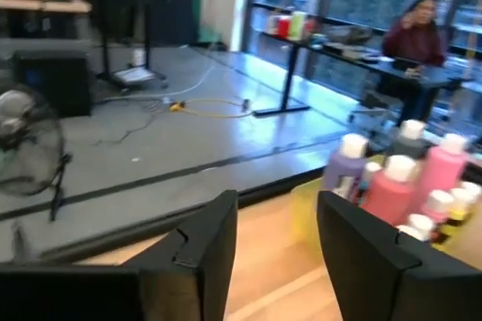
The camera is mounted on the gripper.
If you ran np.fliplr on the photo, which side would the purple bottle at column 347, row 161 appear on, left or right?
left

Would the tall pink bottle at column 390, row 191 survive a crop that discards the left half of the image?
yes

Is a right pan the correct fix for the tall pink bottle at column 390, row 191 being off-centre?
yes

